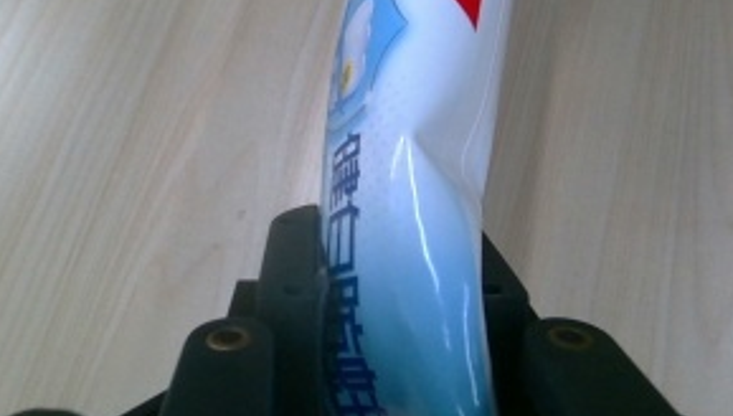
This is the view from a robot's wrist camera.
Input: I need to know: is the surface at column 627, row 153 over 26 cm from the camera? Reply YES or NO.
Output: NO
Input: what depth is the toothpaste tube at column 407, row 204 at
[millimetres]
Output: 81 mm
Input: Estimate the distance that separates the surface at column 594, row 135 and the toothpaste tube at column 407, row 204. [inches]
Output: 5.8 in
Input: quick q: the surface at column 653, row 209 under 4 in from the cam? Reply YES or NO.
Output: NO
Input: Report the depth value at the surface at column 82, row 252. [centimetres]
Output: 20.5 cm
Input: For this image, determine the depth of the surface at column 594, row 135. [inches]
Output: 8.0 in
